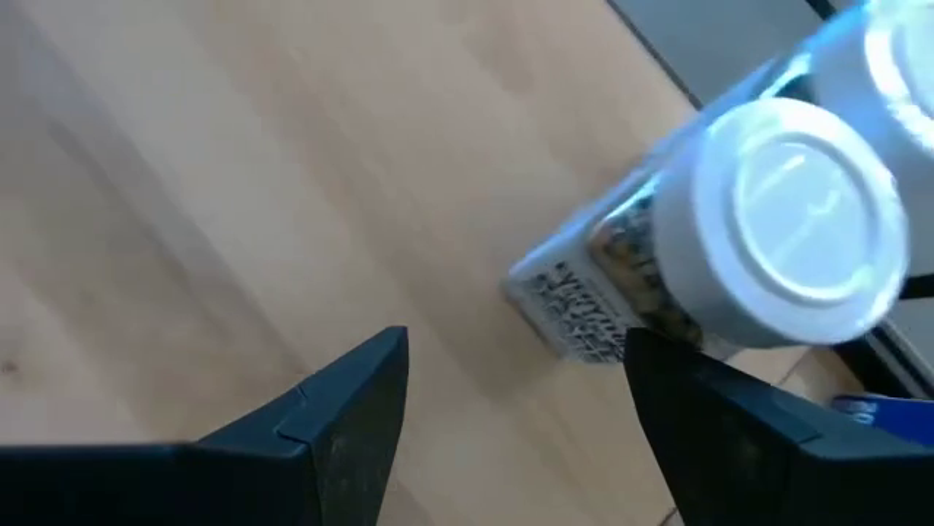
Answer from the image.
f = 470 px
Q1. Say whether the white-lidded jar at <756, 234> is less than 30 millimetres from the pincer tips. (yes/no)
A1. No.

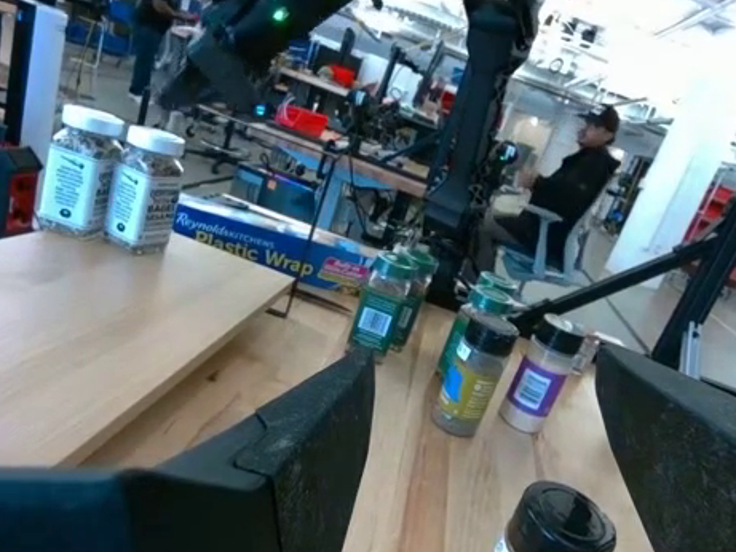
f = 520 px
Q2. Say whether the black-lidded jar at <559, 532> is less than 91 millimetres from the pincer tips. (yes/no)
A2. No.

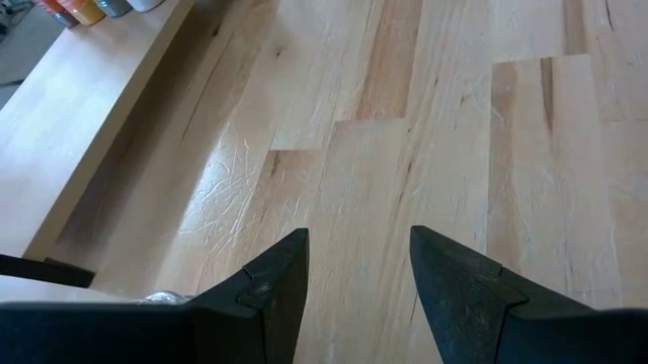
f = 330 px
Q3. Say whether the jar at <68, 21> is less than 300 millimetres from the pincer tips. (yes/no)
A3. No.

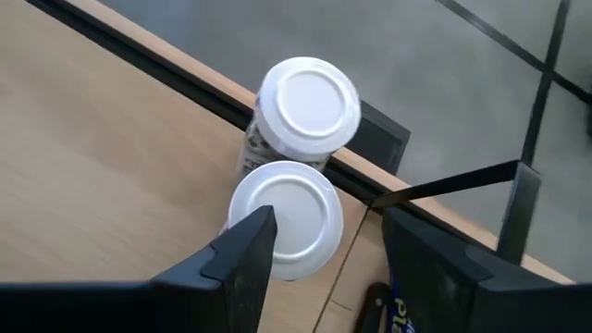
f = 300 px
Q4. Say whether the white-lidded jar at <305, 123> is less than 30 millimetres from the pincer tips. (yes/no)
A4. No.

